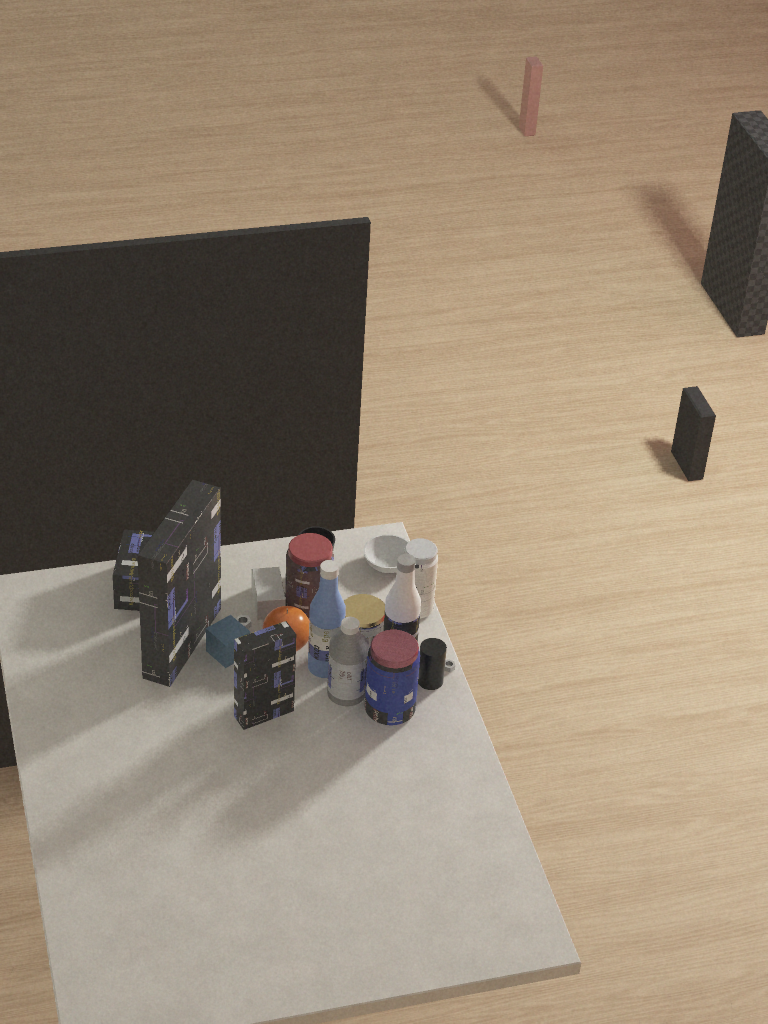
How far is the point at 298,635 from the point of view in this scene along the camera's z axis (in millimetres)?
3365

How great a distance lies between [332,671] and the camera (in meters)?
3.28

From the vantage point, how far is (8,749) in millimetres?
4329

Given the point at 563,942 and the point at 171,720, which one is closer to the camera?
the point at 563,942

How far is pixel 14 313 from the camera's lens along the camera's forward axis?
3.61 metres

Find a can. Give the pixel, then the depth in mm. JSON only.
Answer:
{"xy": [366, 613], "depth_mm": 3445}

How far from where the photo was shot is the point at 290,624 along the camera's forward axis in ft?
11.03

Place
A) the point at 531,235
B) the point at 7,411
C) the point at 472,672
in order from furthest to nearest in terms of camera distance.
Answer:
the point at 531,235 > the point at 472,672 > the point at 7,411

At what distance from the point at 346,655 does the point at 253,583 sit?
1.041 ft

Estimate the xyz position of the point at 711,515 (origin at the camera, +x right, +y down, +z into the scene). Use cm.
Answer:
(85.5, 0.9, 514.8)

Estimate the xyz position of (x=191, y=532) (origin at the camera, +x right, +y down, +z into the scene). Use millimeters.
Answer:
(-315, 34, 3225)

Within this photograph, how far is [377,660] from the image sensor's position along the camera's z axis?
10.522 ft

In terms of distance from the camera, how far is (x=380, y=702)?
3255mm

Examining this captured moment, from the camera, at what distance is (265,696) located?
3243 mm

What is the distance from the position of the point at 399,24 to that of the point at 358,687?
440.0cm

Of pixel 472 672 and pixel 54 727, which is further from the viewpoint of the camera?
pixel 472 672

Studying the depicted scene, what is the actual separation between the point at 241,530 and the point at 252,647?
37.46 inches

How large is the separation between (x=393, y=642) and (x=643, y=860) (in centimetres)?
127.8
